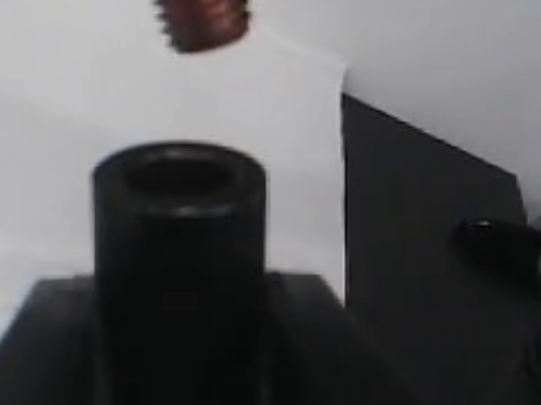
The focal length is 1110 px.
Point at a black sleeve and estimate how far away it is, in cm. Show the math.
Position in the image: (183, 228)
Endpoints: (100, 325), (262, 325)
Size in the image = 262 − 100 = 162 px
Real size ≈ 1.6 cm
Distance from the camera = focal length × real size ÷ size in the image = 1110 × 1.6 ÷ 162 = 11.0 cm
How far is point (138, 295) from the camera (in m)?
0.103
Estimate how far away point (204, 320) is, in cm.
10.3
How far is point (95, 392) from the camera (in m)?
0.107
